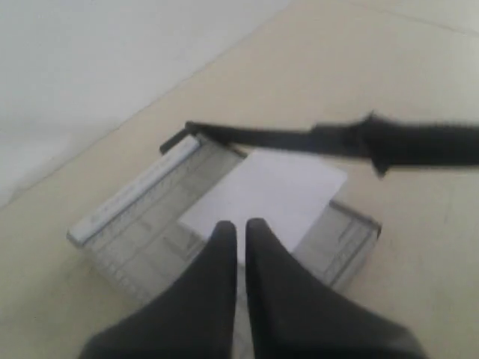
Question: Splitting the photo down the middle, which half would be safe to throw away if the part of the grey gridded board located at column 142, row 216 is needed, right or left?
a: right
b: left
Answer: a: right

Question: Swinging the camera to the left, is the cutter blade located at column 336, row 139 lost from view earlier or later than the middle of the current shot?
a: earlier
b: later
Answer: a: earlier

